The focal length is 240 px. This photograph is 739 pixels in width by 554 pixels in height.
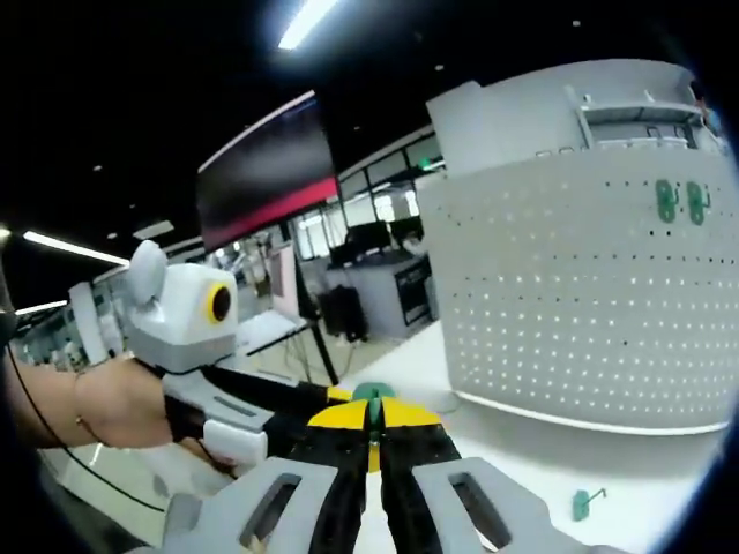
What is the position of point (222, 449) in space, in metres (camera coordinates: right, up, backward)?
(-0.082, -0.089, -0.091)

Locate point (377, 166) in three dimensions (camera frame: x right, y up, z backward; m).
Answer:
(0.056, 2.288, -4.324)

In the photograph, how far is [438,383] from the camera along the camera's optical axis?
46.6 cm

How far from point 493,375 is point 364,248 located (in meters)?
2.851

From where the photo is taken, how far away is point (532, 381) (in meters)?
0.285

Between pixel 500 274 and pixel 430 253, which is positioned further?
pixel 430 253

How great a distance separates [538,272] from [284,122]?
2.295ft

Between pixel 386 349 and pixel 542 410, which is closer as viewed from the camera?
pixel 542 410

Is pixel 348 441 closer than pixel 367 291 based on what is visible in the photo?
Yes

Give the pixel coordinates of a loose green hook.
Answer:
(586, 501)

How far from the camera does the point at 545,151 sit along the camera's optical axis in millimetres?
1799

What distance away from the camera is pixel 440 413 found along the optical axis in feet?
1.246

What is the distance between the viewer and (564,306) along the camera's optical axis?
0.752ft

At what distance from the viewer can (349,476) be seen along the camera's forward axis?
2.07 inches

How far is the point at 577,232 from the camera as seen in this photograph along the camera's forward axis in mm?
194

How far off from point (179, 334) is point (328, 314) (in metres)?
2.750

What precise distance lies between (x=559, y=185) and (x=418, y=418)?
267 millimetres

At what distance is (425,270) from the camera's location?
2.724 m
